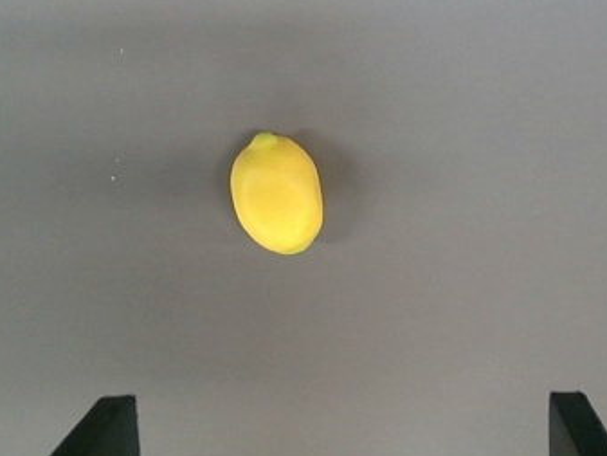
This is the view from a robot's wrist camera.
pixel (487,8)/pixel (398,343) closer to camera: pixel (487,8)
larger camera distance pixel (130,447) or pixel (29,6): pixel (29,6)
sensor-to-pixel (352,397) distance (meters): 0.607
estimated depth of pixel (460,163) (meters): 0.519
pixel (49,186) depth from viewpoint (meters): 0.564
